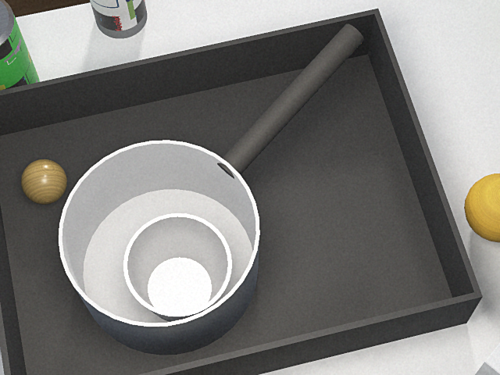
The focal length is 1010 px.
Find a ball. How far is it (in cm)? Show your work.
Location: (44, 181)
Opposite edges: (21, 182), (66, 182)
Span in the image = 66 - 21 = 45 px
Actual span ≈ 4.1 cm
Depth = focal length · actual span / span in the image = 1010 · 4.1 / 45 = 92.0 cm
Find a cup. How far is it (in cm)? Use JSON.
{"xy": [177, 266], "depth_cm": 91.6}
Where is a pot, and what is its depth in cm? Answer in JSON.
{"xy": [172, 188], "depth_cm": 96.4}
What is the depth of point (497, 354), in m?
0.80
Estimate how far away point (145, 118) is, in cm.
100.2
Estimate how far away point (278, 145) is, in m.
0.99
